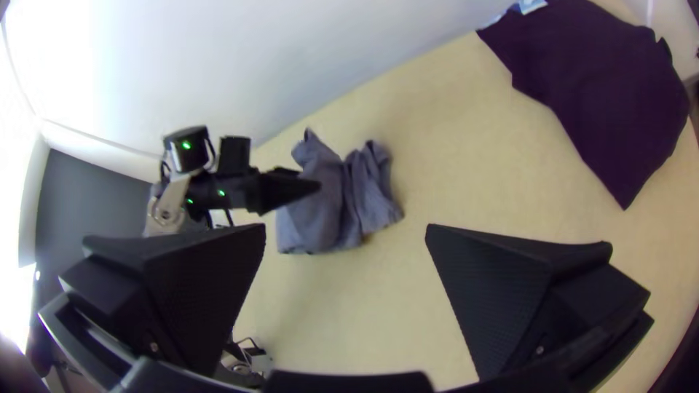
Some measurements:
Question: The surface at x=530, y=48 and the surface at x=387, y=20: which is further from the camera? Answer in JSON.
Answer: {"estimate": "surface at x=387, y=20"}

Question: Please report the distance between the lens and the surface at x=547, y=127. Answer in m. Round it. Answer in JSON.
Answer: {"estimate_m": 0.25}

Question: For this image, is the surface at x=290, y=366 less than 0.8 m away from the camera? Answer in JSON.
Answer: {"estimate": true}

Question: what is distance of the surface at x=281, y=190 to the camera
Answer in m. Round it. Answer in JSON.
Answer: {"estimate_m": 0.31}

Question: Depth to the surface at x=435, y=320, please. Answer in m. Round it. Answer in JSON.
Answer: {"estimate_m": 0.29}

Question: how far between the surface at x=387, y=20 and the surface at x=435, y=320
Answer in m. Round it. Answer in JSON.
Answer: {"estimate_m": 0.54}

